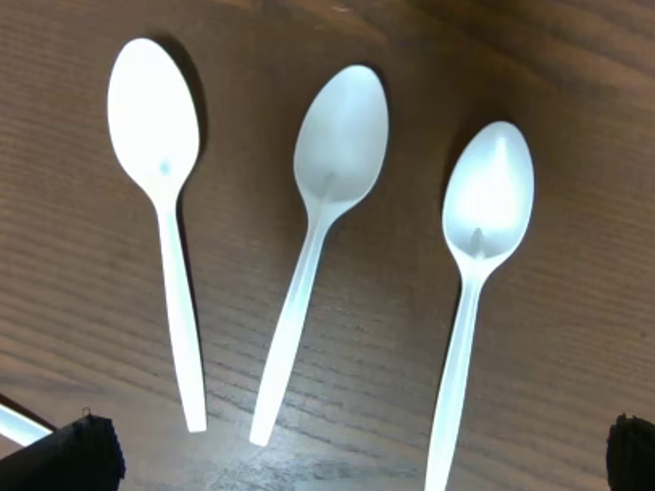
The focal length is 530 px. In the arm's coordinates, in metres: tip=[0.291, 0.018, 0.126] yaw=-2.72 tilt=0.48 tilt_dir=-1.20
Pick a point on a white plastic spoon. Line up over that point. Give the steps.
White plastic spoon: at (150, 107)
Spot straight below the gripper: (346, 343)
Offset right in the image ~ -0.084 m
Offset up in the image ~ 0.100 m
Image right, in the arm's axes = (cos(yaw), sin(yaw)) = (cos(-2.72), sin(-2.72)) = (-0.912, -0.409)
Image up, in the arm's axes = (-sin(yaw), cos(yaw)) = (0.409, -0.912)
Move = offset right * image right + offset up * image up = -0.084 * (-0.912, -0.409) + 0.100 * (0.409, -0.912) = (0.118, -0.057) m
Target = tip + move = (0.291, 0.018) + (0.118, -0.057) = (0.409, -0.039) m
Length of the move = sqrt(0.118**2 + (-0.057)**2) = 0.131 m
Lined up before the move (within 0.02 m)? 0.131 >= 0.02, so no
